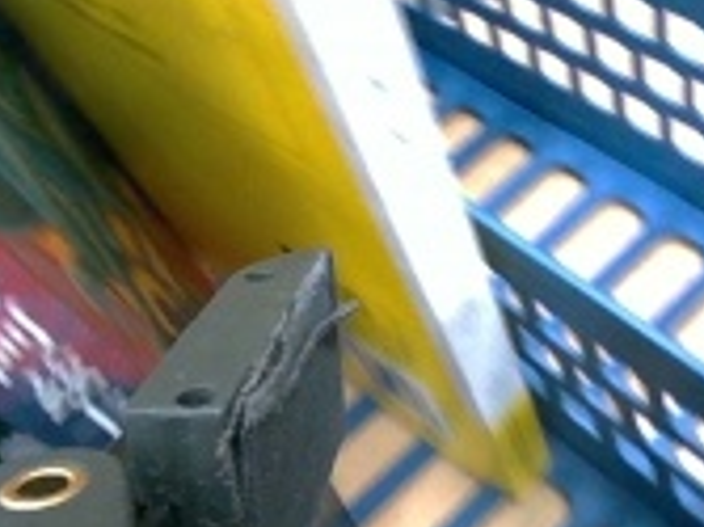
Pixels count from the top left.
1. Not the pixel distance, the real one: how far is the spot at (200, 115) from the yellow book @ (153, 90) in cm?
1.6 centimetres.
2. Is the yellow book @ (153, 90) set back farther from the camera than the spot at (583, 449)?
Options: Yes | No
No
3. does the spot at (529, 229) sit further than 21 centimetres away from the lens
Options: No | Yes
Yes
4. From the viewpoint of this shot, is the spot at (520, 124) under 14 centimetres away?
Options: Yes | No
No
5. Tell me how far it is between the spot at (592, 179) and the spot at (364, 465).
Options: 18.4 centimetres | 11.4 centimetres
11.4 centimetres
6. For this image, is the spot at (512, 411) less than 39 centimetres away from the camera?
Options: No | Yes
Yes
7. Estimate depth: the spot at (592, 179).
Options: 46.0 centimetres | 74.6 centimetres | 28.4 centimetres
28.4 centimetres
